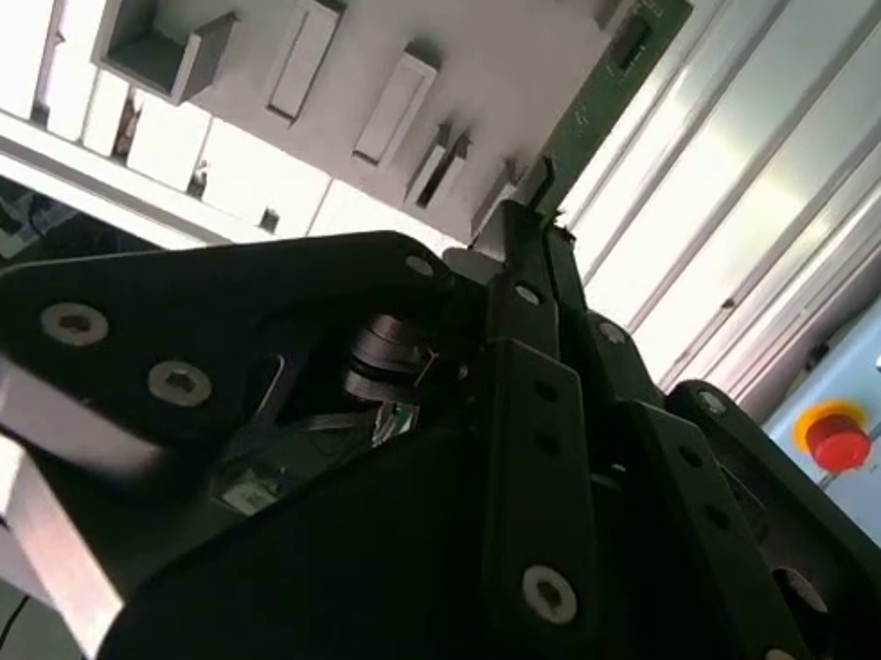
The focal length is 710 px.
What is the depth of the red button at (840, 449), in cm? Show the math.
Real size: about 3.0 cm
Edge pixels: (829, 415), (848, 470)
Size in the image = sqrt((848 - 829)^2 + (470 - 415)^2) = 58 px
Distance = focal length * real size / size in the image = 710 * 3.0 / 58 = 36.7 cm
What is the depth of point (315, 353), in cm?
10.5
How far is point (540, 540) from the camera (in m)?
0.069
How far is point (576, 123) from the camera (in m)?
0.160
